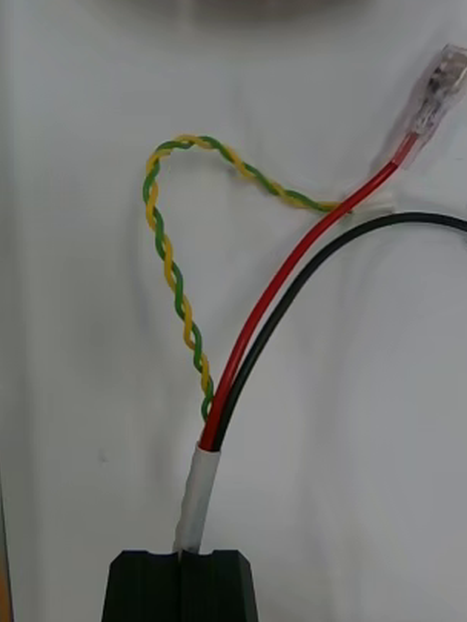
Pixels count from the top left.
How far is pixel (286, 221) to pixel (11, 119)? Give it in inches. 2.3 inches
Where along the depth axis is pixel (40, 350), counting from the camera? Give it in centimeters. 12.9 centimeters
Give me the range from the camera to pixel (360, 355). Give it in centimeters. 13.2 centimeters
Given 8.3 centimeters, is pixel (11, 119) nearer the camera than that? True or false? false
